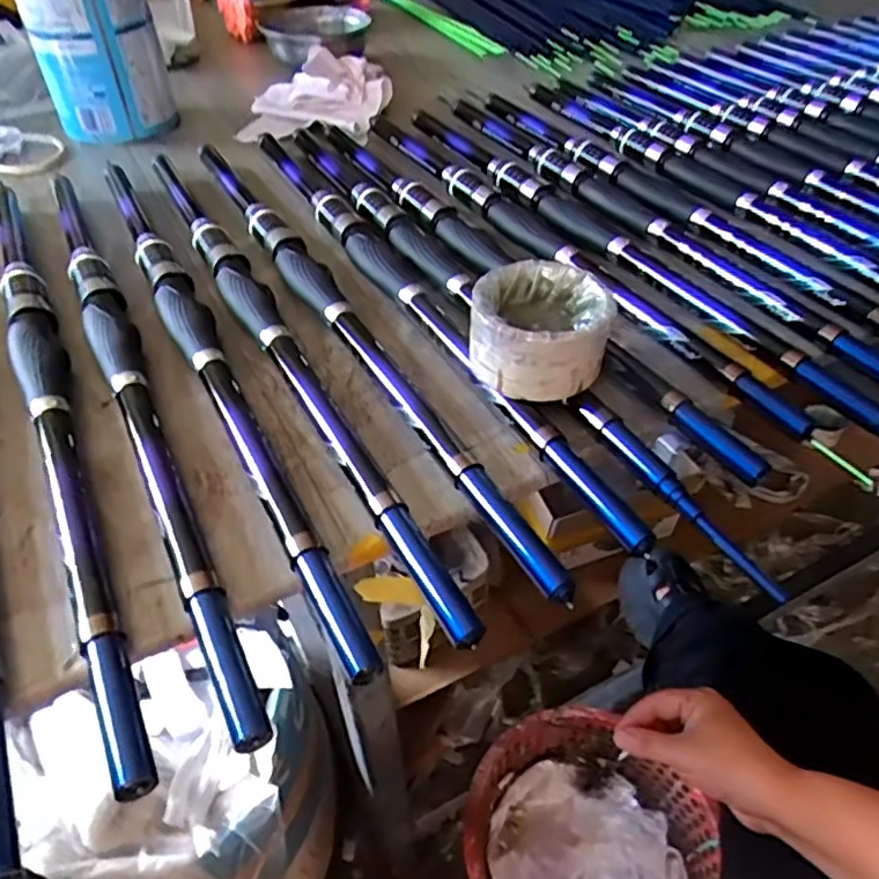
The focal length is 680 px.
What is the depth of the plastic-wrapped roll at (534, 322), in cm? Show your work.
Endpoints: (469, 317), (616, 317)
True span ≈ 9.0 cm
Span in the image = 616 - 469 = 147 px
Distance = focal length · true span / span in the image = 680 · 9.0 / 147 = 41.6 cm
